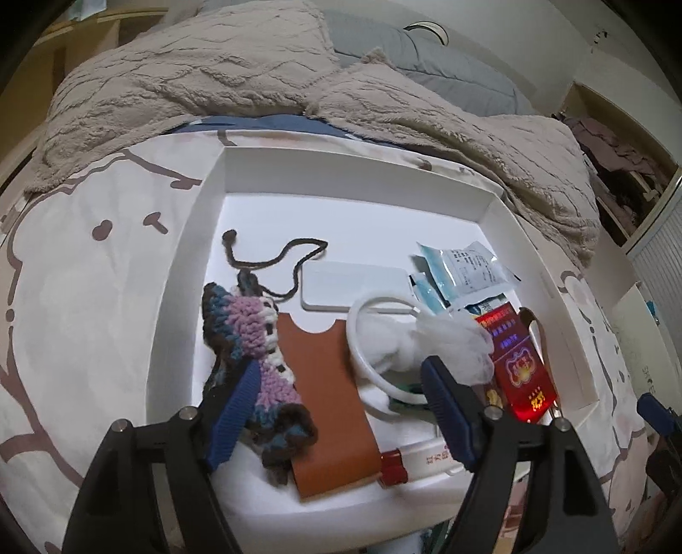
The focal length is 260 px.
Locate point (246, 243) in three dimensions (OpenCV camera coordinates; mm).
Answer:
(-73, -38, 197)

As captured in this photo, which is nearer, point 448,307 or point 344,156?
point 448,307

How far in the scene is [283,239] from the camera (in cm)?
20.8

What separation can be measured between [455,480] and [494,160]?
447 millimetres

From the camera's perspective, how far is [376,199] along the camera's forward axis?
26.3 cm

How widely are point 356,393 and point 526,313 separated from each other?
0.541ft

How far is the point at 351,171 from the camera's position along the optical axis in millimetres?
234

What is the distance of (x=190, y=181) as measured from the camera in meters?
0.225

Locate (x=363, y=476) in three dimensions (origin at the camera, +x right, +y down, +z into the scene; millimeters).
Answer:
(13, 94, 110)

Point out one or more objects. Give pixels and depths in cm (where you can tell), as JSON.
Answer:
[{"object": "white mesh ball", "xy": [456, 345]}, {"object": "red cigarette pack", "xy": [520, 367], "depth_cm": 14.1}]

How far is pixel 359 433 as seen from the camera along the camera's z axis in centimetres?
12.1

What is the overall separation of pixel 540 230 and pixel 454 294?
0.347 metres

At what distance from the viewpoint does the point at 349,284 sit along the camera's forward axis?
18.6 centimetres

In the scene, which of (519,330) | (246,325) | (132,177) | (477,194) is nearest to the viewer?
(246,325)

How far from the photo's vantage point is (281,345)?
0.145 metres

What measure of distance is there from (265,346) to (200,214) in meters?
0.108

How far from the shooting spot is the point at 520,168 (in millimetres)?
350

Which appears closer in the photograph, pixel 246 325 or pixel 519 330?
pixel 246 325
